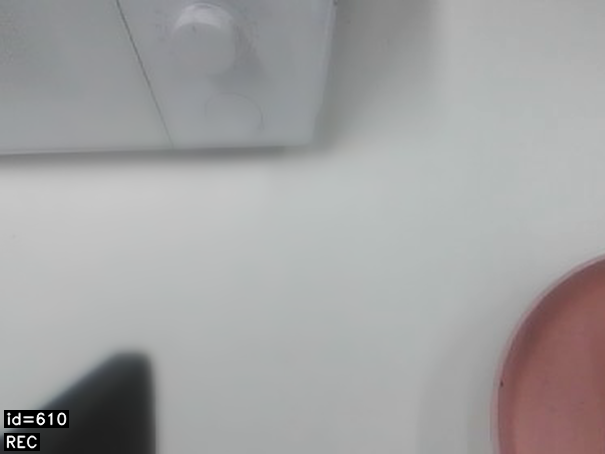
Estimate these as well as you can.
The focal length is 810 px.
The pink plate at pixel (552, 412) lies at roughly 15 in from the camera.
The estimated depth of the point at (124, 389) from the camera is 4 in.
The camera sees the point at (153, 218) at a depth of 20 in.
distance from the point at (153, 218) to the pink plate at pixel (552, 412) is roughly 11 in
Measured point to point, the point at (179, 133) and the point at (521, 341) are 10 in apart.
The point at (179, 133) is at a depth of 20 in.
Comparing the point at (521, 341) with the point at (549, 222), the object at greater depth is the point at (549, 222).
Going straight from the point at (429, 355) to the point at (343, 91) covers 9 in.
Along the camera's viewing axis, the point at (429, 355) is 16 in out.
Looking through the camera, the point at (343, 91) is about 22 in away.
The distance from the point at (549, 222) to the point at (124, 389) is 15 in.
